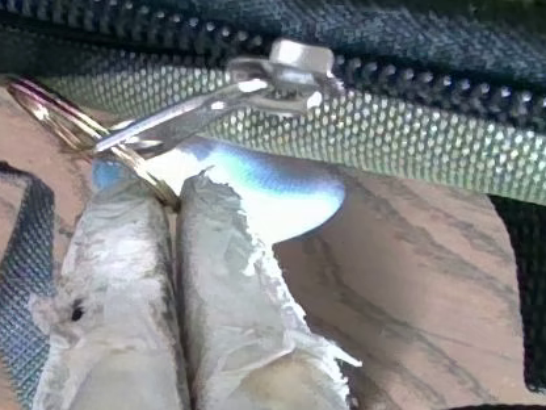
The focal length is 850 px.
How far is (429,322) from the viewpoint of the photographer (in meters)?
0.259

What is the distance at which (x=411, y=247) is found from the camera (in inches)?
10.08

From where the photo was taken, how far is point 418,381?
0.265 metres

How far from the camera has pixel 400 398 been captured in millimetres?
268

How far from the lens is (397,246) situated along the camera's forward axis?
257 mm
